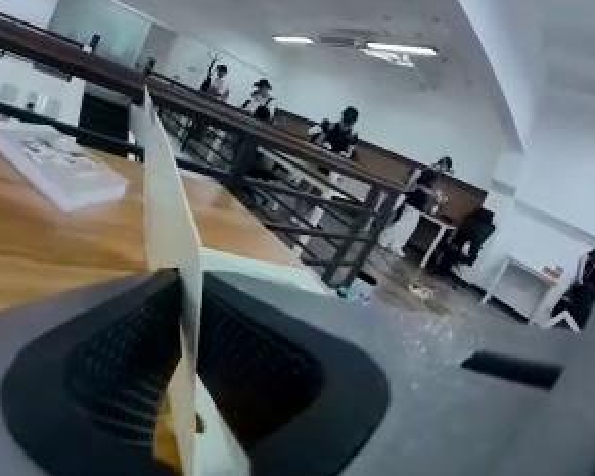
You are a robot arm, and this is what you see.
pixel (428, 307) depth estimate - 3.44 meters.
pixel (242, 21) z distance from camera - 5.05 meters.
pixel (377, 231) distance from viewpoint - 2.14 meters.
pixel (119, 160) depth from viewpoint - 0.70 meters.
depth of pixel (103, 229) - 0.42 meters.
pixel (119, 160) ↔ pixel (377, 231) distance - 1.75 meters.
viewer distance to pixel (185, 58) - 4.90 meters.
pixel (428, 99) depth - 5.23 meters.
